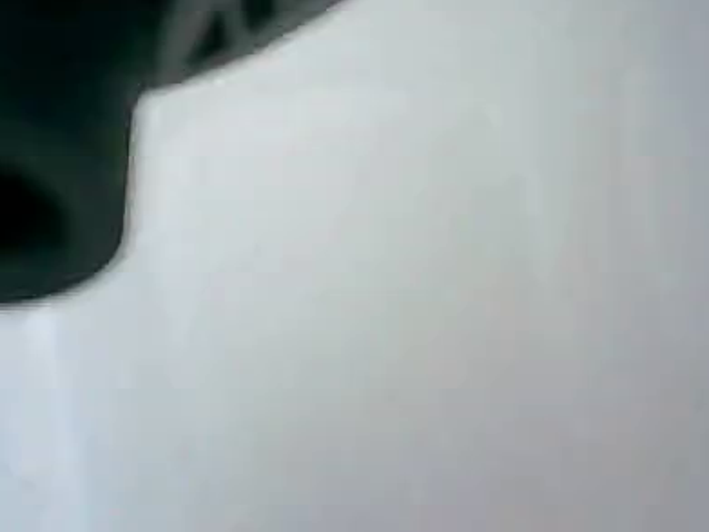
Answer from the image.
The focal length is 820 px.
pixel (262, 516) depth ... 9.8 in
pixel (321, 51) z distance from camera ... 10.0 in
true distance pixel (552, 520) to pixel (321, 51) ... 6.2 in
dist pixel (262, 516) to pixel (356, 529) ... 1.2 in
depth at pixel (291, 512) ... 9.8 in
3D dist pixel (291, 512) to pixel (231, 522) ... 0.7 in
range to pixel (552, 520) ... 9.5 in
